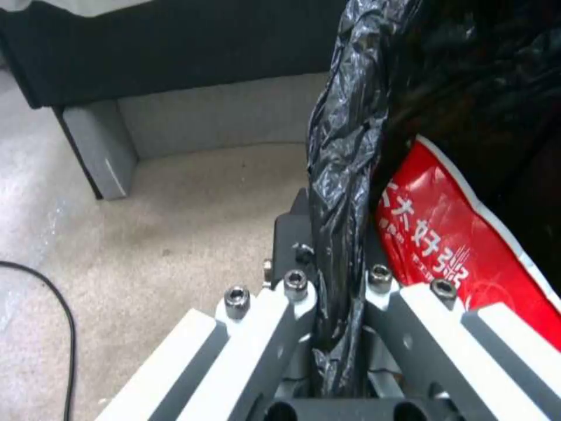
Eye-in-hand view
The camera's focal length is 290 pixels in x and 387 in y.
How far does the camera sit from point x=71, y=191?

669 mm

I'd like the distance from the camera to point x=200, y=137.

719 mm

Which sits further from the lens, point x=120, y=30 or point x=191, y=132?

point x=191, y=132

